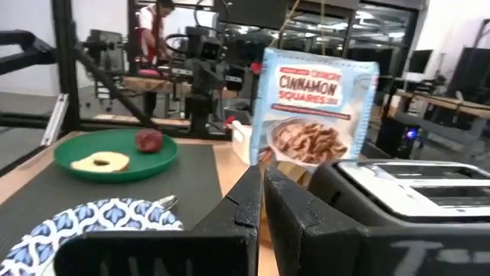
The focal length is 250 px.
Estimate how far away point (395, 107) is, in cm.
353.5
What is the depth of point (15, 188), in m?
0.43
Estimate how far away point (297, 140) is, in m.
0.52
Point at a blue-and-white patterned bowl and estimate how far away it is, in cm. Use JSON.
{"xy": [115, 214], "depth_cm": 35.8}
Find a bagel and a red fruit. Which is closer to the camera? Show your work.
Bagel: at (104, 161), depth ≈ 52.9 cm
Red fruit: at (148, 137), depth ≈ 62.5 cm
Comparison: 52.9 < 62.5
Answer: bagel
